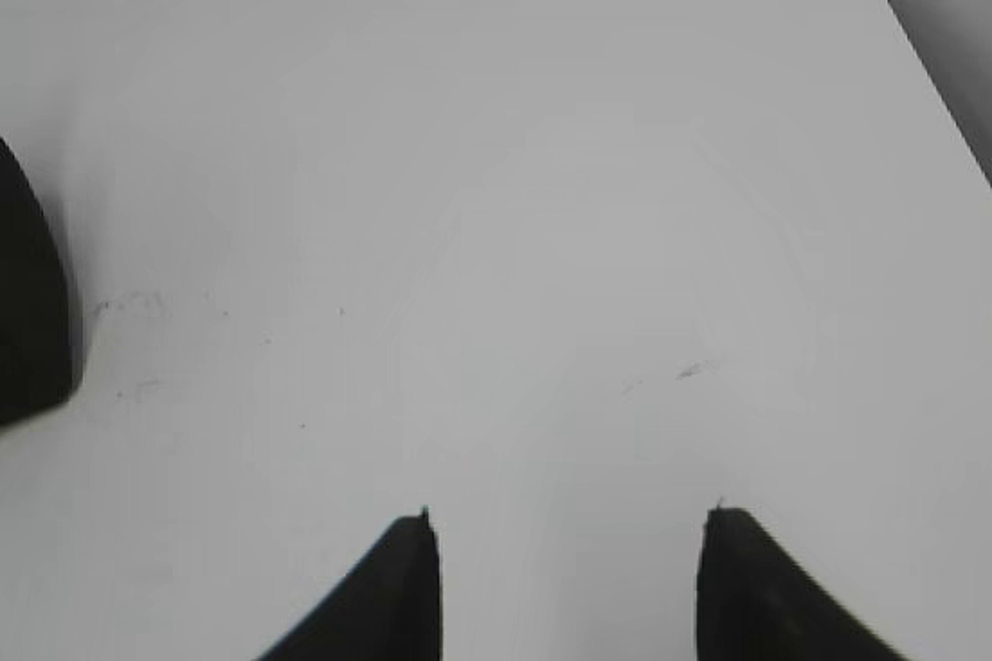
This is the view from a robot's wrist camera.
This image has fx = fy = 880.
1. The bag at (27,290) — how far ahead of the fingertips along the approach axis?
28.7 centimetres.
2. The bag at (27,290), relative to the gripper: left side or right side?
Left.
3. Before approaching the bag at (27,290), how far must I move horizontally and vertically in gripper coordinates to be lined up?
Left by 23.6 centimetres and down by 4.7 centimetres.
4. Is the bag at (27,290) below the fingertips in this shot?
No.
